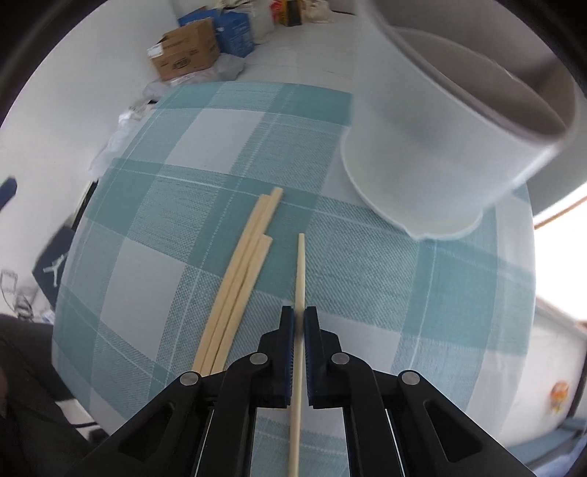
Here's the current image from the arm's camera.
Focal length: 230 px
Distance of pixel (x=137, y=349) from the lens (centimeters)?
11.3 cm
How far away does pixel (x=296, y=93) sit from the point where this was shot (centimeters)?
16.4 cm
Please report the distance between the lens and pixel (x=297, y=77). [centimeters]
75.9 cm
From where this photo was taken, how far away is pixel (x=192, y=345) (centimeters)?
11.4 cm
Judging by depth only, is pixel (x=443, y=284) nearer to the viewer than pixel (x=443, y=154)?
no
